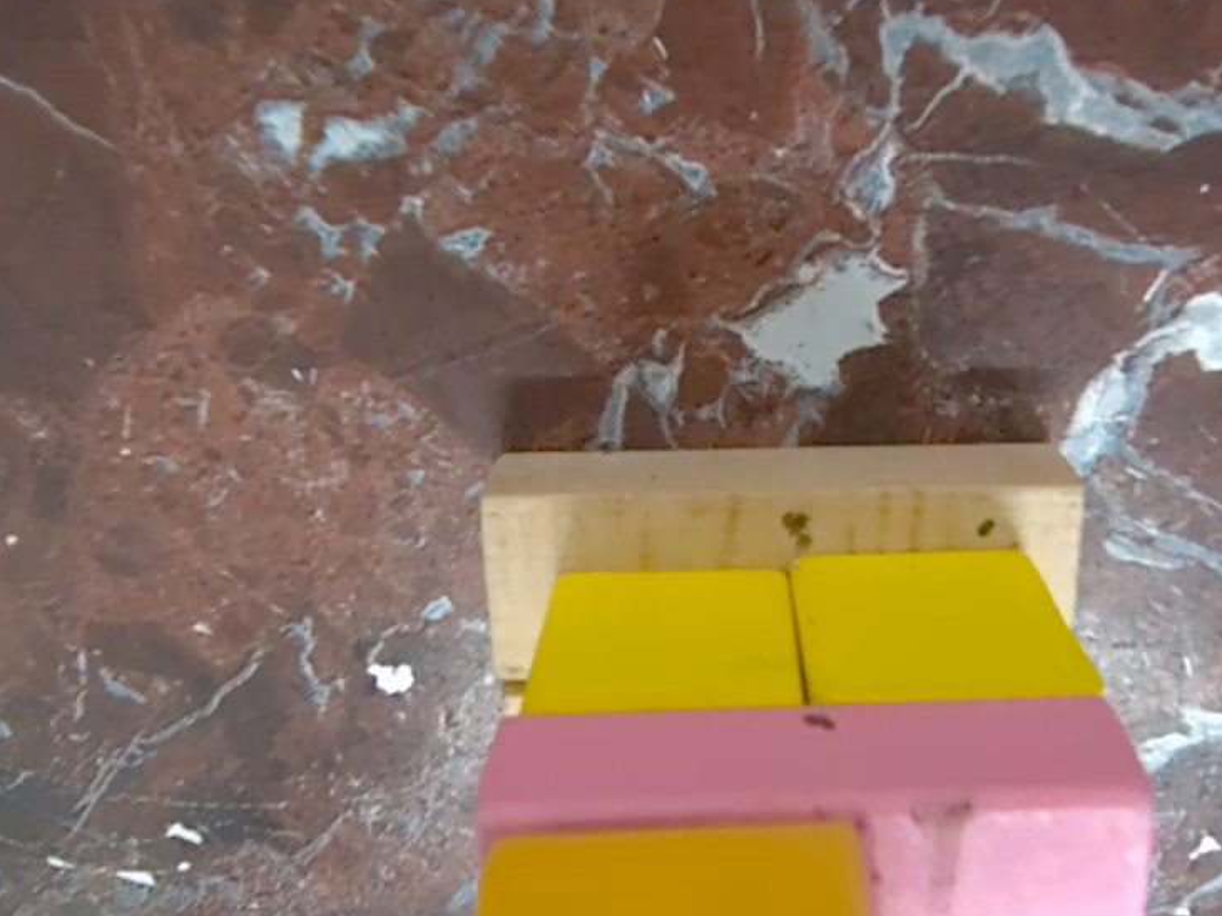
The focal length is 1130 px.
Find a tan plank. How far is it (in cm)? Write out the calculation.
Position in the image: (758, 505)
Edge pixels: (485, 571), (1081, 524)
Size in pixels = √((1081 − 485)² + (571 − 524)²) = 598 px
Real size ≈ 7.5 cm
Depth = focal length × real size ÷ size in pixels = 1130 × 7.5 ÷ 598 = 14.2 cm
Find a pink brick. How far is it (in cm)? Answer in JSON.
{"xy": [992, 798], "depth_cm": 9.9}
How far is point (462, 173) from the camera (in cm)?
14.1
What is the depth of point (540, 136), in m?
0.14
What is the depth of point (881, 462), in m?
0.15
